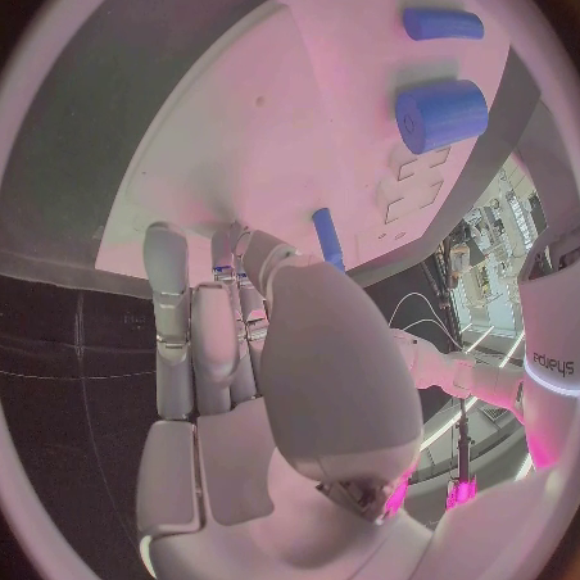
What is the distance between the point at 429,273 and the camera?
66.3cm

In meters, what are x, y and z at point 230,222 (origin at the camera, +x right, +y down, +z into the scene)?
(-0.051, -0.047, 0.141)

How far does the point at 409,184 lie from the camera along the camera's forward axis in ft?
0.42

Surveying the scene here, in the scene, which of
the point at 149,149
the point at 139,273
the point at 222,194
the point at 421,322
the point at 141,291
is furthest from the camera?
the point at 421,322

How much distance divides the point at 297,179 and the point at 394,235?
0.22 meters

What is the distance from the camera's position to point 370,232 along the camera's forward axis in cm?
23.6

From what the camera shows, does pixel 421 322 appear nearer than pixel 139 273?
No

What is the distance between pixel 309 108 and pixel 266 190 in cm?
5.9

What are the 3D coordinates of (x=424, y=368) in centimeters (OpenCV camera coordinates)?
(35.1, 16.4, 35.8)

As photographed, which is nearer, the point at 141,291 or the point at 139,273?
the point at 139,273

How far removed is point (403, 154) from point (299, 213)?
10.5 cm

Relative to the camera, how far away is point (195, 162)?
0.08 m

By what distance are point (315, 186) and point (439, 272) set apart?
89.0 centimetres

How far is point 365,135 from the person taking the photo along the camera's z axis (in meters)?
0.10

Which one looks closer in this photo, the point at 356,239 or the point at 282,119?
the point at 282,119

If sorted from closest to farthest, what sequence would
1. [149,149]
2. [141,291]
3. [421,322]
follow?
1. [149,149]
2. [141,291]
3. [421,322]

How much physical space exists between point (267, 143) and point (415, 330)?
85.6cm

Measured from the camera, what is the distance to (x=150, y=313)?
1.960ft

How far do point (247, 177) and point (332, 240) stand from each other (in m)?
0.08

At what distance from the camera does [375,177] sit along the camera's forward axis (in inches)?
5.45

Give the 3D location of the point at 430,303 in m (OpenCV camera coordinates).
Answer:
(0.661, 0.049, 0.662)

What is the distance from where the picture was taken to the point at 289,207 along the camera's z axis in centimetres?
14.9

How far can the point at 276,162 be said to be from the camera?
4.13 inches
